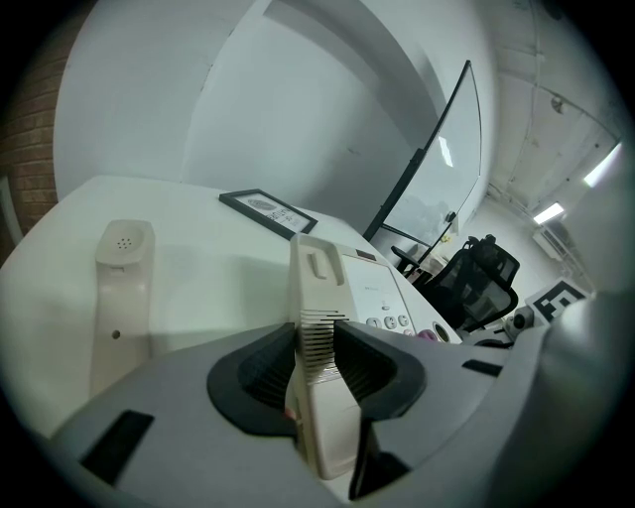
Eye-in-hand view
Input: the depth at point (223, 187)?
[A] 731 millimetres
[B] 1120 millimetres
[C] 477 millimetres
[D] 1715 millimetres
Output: [C]
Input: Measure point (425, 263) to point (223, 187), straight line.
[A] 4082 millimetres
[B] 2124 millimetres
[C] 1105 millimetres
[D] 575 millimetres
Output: [B]
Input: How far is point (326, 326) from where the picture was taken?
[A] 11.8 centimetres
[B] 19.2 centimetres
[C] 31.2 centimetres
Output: [A]
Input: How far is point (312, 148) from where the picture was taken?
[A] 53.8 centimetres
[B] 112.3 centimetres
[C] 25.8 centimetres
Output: [A]
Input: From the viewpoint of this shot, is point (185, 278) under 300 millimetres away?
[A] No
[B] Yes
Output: [B]
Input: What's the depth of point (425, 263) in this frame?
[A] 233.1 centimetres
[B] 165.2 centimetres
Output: [B]
